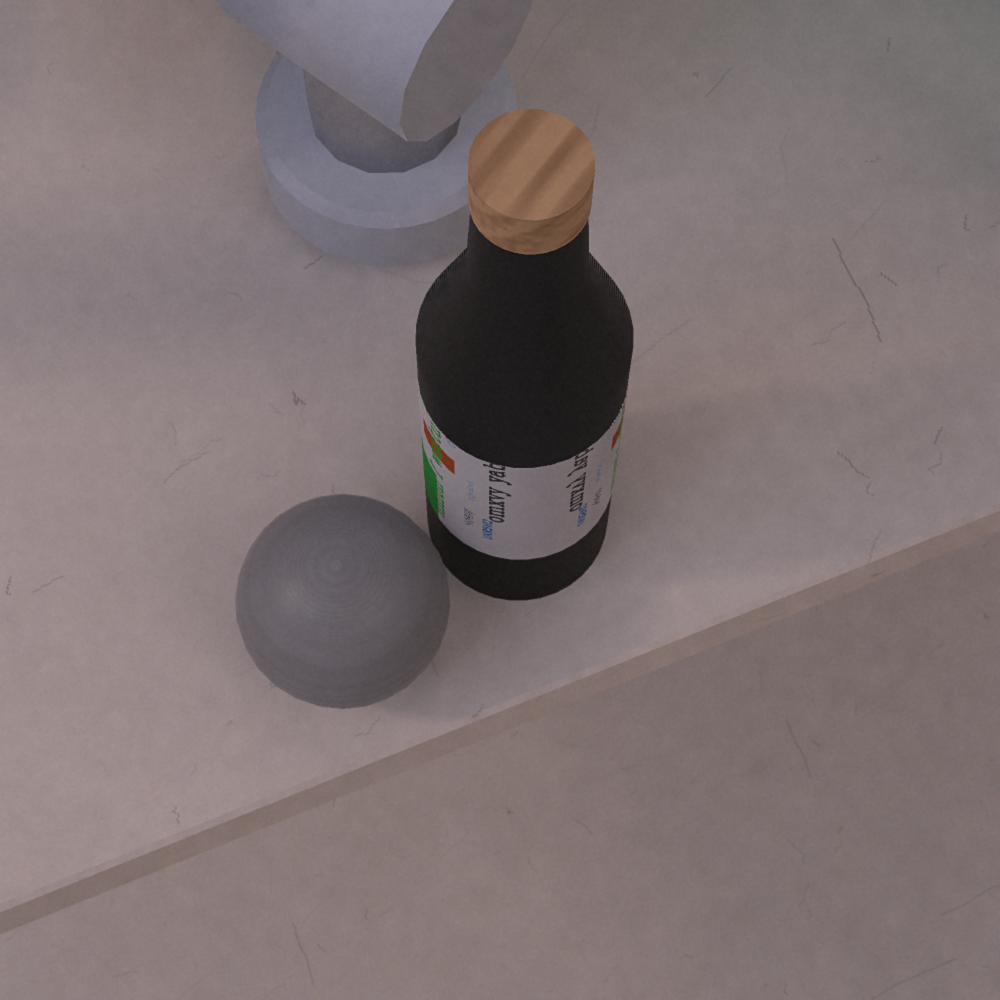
<question>How far away does the bottle near 523,369 sit from the point where this was shot? [centimeters] Roughly is fine.</question>
<answer>58cm</answer>
<question>What distance is the ball near 342,601 from the camera at? [centimeters] Roughly is fine.</question>
<answer>66cm</answer>
<question>What is the depth value of the surface at 596,206? [centimeters] Roughly is fine.</question>
<answer>78cm</answer>
<question>Please report the distance between the lens and the surface at 548,937. [centimeters] Roughly is fine.</question>
<answer>145cm</answer>
<question>Is it the surface at 768,914 or the surface at 56,257 that's farther from the camera?</question>
<answer>the surface at 768,914</answer>
